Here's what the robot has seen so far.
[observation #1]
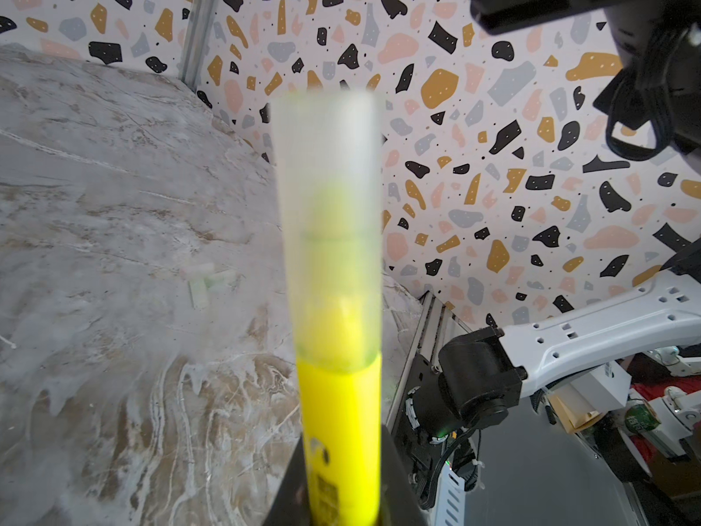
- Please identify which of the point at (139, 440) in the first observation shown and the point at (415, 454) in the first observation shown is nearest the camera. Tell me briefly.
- The point at (139, 440) in the first observation shown, it seems.
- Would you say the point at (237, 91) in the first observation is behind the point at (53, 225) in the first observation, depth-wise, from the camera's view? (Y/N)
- Y
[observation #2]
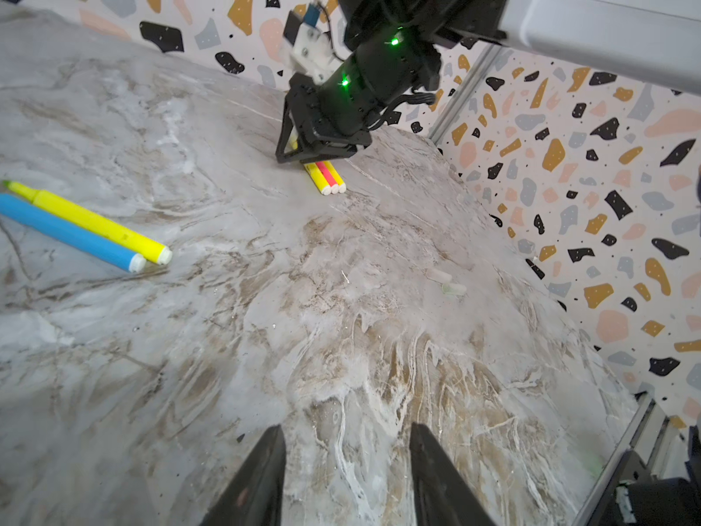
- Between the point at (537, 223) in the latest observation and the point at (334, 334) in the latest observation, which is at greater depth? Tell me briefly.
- The more distant is the point at (537, 223) in the latest observation.
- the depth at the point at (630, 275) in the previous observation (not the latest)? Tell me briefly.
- 21.2 inches or so.
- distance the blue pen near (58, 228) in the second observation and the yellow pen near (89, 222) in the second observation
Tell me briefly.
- ~0.7 inches
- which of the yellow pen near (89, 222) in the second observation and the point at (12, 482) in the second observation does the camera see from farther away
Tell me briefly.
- The yellow pen near (89, 222) in the second observation, it's more distant.
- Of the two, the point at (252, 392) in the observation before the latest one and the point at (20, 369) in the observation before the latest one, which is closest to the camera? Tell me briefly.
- The point at (20, 369) in the observation before the latest one, I think.
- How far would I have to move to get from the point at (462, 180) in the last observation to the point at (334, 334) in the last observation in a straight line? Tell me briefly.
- About 23.9 inches apart.
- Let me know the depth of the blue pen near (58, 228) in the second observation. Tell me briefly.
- 8.8 inches, roughly.
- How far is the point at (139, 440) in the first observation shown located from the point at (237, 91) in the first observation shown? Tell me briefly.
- ~27.0 inches
